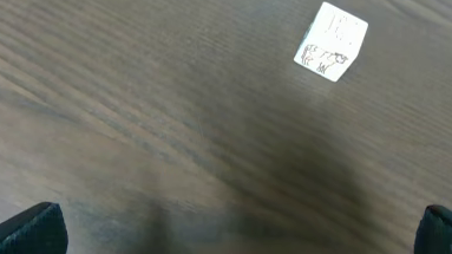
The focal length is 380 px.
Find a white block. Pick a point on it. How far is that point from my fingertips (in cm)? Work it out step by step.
Where the fingertips would meet: pixel (234, 224), depth ≈ 9.5 cm
White block: pixel (332, 41), depth ≈ 21.7 cm
Ahead = object depth - fingertip depth = 21.7 - 9.5 = 12.2 cm
Right of the fingertips ≈ 5.4 cm
Down from the fingertips ≈ -6.0 cm
Distance = √(ahead² + right² + down²) = √(12.2² + 5.4² + (-6.0)²) = 14.6 cm
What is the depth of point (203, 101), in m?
0.214
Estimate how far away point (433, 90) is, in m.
0.256
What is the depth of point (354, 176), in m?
0.211
